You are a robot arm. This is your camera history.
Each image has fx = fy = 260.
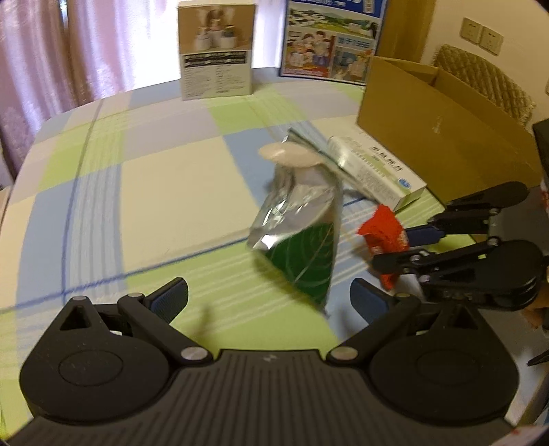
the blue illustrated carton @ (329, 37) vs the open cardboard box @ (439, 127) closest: open cardboard box
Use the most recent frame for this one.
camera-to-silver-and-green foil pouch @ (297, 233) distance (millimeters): 182
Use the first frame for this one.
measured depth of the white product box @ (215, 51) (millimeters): 343
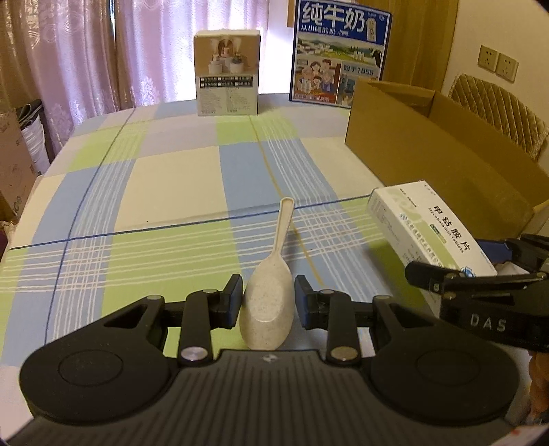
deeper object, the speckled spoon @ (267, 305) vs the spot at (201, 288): spot at (201, 288)
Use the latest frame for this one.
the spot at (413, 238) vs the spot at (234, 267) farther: spot at (234, 267)
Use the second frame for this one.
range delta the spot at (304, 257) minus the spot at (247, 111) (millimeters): -238
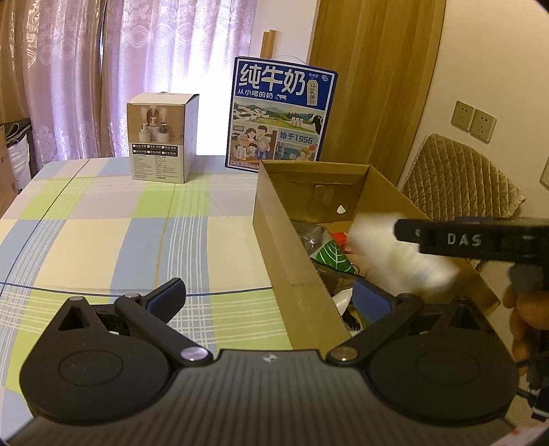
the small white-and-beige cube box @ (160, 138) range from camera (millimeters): 455
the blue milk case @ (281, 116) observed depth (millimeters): 521
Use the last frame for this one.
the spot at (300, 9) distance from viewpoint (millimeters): 567
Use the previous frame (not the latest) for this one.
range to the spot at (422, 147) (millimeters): 253
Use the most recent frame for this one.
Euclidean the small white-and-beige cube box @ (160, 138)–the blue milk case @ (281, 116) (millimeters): 257
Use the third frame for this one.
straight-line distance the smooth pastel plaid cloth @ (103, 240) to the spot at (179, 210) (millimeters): 152
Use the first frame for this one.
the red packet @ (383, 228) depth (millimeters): 203
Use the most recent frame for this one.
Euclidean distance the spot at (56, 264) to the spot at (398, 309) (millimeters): 431
